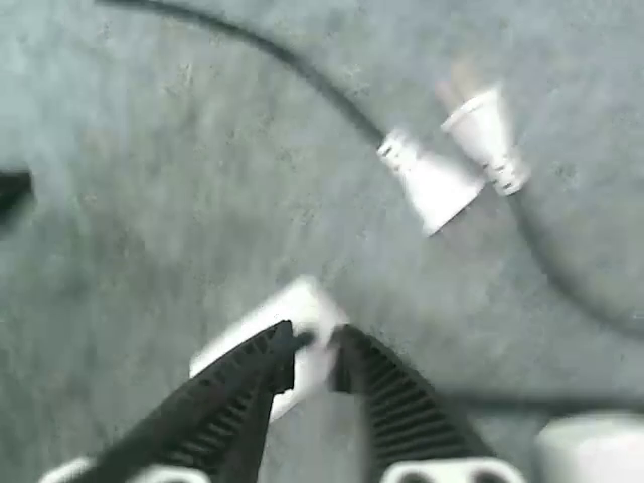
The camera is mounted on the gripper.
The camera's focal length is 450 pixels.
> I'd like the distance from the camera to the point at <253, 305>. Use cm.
16.0
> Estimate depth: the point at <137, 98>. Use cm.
16.5
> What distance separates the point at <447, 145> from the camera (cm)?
17.3
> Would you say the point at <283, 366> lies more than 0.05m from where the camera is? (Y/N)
Y
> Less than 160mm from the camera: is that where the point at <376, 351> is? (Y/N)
Y
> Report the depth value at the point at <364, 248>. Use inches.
6.5
